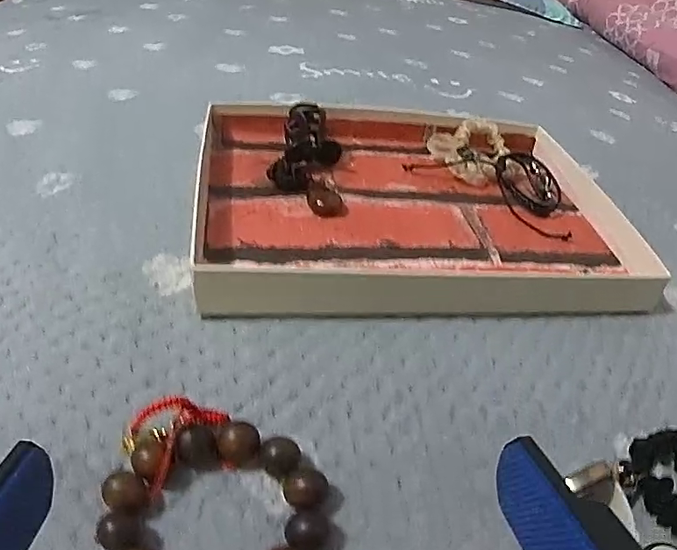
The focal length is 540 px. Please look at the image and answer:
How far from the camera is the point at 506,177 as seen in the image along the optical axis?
1.488 feet

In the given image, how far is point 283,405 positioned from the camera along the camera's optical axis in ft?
0.858

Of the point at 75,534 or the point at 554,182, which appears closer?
the point at 75,534

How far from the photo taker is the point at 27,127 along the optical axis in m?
0.473

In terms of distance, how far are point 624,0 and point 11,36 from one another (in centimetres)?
154.0

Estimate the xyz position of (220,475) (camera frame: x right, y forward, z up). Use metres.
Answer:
(-0.051, 0.227, -0.090)

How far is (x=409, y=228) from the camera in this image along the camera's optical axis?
0.398 metres

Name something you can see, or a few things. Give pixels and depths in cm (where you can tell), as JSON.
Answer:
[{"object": "brick-patterned tray", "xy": [426, 302], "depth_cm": 31.9}, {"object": "black scrunchie", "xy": [672, 495], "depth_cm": 22.5}, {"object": "brown wooden-bead bracelet", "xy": [217, 517]}, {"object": "silver bangle", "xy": [597, 490]}]

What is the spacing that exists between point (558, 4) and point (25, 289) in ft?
5.476

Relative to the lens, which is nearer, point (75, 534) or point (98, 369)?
point (75, 534)

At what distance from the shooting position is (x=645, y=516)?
23.0 centimetres

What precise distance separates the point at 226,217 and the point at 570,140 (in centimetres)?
45.3

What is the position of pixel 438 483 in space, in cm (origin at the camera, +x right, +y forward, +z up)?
(4.9, 23.7, -9.6)

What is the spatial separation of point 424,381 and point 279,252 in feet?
0.431

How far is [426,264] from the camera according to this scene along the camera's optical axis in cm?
36.7

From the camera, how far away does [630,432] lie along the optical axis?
273mm

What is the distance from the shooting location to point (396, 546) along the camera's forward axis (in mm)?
210

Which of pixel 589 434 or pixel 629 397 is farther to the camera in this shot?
pixel 629 397
